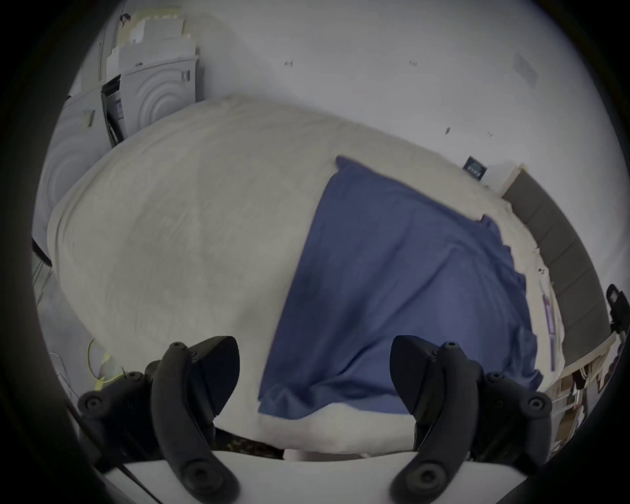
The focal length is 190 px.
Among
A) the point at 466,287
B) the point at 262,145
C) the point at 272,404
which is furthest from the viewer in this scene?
the point at 262,145

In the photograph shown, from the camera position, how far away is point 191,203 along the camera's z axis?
257 millimetres

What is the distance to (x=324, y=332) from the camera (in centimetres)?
19.1

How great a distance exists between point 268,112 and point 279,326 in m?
0.809

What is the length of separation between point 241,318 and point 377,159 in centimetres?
53.2

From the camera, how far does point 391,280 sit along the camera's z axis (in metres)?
0.248

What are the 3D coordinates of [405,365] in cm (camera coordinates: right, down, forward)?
(4.7, 5.9, 7.8)

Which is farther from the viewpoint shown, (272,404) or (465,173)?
(465,173)

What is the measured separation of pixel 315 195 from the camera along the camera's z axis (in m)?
0.320

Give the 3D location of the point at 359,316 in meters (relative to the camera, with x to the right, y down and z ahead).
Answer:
(0.052, 0.077, 0.209)

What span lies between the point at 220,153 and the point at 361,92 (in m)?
0.879

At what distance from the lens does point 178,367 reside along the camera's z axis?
0.048 m

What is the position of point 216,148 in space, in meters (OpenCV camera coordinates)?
(-0.241, -0.253, 0.366)

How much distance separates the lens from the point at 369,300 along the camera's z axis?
0.224 meters

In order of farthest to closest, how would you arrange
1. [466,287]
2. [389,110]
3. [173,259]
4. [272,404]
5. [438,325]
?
1. [389,110]
2. [466,287]
3. [438,325]
4. [173,259]
5. [272,404]

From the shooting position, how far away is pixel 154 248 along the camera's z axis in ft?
0.652

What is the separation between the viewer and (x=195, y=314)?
0.171m

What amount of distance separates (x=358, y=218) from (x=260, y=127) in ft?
1.496

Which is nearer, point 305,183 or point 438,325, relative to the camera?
point 438,325

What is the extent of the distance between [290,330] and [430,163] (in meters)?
0.846

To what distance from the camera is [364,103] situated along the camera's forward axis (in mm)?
785

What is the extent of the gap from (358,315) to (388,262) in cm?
10.1
